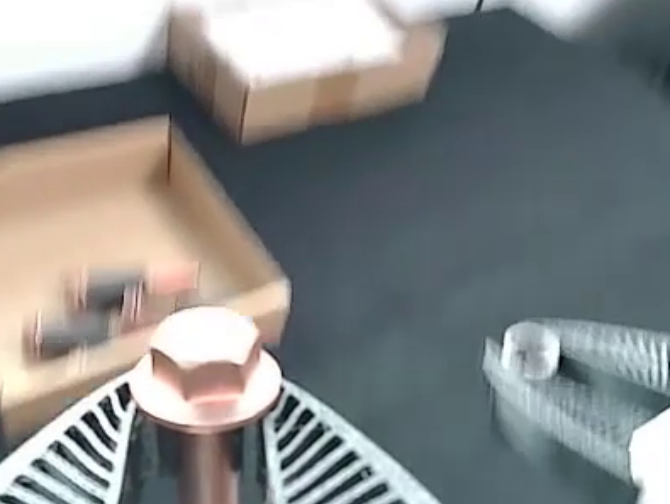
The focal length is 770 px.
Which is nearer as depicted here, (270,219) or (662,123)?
(270,219)

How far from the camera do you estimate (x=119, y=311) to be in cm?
43.2

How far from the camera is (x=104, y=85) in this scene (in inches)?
23.49

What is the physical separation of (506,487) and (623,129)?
0.463m

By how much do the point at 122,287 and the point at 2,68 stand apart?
24.2 cm

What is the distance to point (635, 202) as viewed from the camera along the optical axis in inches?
26.78

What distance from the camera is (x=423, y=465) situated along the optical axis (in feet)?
1.375

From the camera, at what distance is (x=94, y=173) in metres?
0.490

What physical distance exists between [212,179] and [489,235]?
8.26 inches

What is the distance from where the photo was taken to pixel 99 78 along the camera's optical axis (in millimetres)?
625

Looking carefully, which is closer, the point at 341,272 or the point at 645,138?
the point at 341,272

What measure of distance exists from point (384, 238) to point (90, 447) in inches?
17.81

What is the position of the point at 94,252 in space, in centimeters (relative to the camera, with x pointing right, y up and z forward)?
(-14.8, 0.0, 46.4)

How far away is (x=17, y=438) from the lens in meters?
0.366

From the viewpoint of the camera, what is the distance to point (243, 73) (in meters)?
0.579

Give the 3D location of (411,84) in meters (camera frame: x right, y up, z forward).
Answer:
(0.070, 0.155, 0.720)
